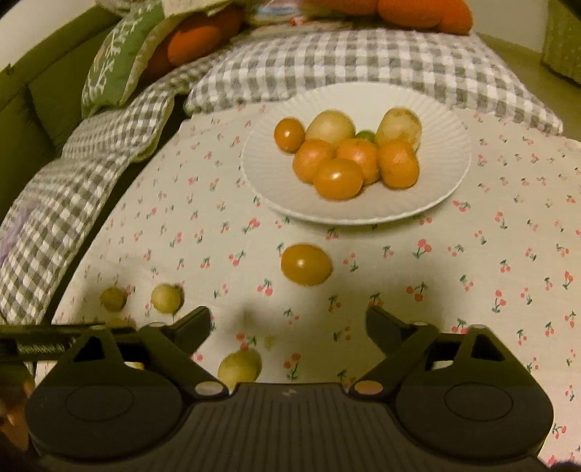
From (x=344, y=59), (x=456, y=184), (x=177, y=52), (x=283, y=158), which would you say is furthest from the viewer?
(x=177, y=52)

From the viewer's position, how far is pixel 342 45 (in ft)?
1.01

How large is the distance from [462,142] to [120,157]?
0.45 metres

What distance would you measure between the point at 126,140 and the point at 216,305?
37.6cm

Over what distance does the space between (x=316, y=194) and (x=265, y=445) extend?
0.637ft

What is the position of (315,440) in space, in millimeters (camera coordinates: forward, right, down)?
(41, 5, 36)

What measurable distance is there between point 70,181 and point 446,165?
51.9cm

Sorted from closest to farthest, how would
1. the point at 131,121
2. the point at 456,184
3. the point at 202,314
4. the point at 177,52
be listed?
1. the point at 202,314
2. the point at 456,184
3. the point at 131,121
4. the point at 177,52

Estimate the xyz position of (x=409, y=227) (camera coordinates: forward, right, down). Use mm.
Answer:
(203, 98, -16)

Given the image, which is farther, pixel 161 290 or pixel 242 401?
pixel 161 290

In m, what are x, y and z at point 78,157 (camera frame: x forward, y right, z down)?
(0.515, -0.544, -0.233)

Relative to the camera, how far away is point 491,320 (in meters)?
0.15

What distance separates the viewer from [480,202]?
7.87 inches

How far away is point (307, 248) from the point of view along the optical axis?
7.51 inches

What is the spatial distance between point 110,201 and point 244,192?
0.24 metres

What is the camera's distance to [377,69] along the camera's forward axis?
287mm

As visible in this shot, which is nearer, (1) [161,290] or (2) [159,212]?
(1) [161,290]

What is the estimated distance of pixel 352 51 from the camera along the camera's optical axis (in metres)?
0.30

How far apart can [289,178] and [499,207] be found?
0.20 meters

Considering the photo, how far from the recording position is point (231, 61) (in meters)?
0.37

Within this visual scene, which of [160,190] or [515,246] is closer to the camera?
[515,246]

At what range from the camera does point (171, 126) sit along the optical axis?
0.41 meters

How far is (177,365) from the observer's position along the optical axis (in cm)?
6.4
